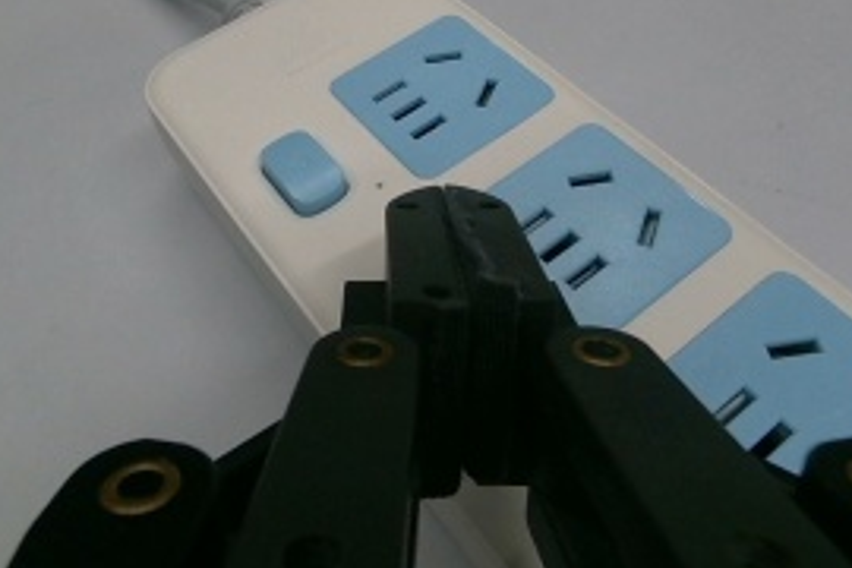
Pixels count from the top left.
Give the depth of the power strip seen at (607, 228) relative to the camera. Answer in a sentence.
The distance from the camera to the power strip seen at (607, 228) is 11.5 centimeters.
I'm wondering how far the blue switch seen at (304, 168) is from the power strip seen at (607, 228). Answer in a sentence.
Between the power strip seen at (607, 228) and the blue switch seen at (304, 168), the distance is 5.5 centimeters.
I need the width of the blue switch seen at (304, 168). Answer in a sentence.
For the blue switch seen at (304, 168), the width is 1.2 centimeters.
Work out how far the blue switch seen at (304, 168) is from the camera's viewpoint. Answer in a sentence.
The distance between the lens and the blue switch seen at (304, 168) is 12.7 centimeters.
